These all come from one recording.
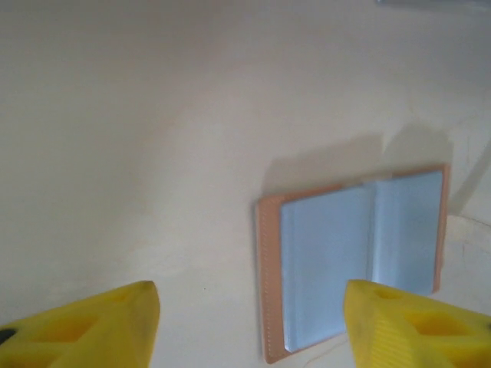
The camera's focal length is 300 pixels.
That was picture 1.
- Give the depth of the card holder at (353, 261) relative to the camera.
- 187 millimetres
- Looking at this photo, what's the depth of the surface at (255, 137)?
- 156 millimetres
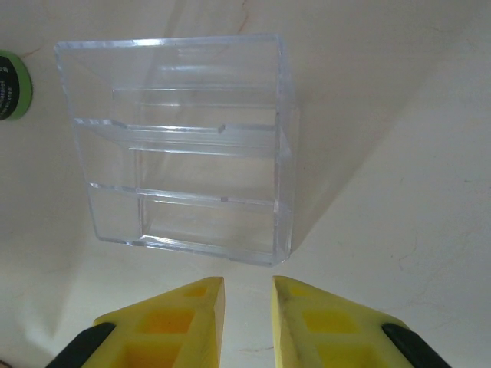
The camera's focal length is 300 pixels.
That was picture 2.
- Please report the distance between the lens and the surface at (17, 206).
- 241 millimetres
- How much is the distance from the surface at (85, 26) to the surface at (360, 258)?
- 228 millimetres
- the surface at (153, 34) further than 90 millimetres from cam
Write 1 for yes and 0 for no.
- 1
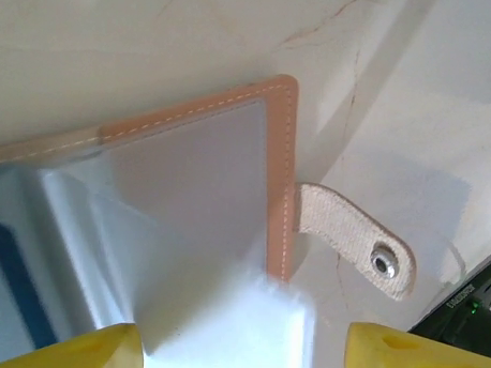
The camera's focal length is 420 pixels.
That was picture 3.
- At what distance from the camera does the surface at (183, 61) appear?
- 101 millimetres
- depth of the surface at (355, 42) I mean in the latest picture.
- 140 millimetres
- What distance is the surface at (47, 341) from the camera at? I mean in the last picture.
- 91 millimetres
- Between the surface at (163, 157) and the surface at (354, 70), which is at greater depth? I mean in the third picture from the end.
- the surface at (354, 70)
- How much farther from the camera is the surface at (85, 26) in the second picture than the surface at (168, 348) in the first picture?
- 40 millimetres
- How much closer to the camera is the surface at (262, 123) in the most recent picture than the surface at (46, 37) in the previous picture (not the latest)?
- 83 millimetres
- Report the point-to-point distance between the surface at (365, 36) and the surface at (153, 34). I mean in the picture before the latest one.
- 124 millimetres
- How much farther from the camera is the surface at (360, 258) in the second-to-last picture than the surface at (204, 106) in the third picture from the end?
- 35 millimetres
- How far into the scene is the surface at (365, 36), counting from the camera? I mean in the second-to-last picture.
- 155 millimetres
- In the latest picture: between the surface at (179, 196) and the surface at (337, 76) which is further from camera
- the surface at (337, 76)
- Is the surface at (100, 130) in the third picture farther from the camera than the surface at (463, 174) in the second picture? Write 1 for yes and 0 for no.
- 0
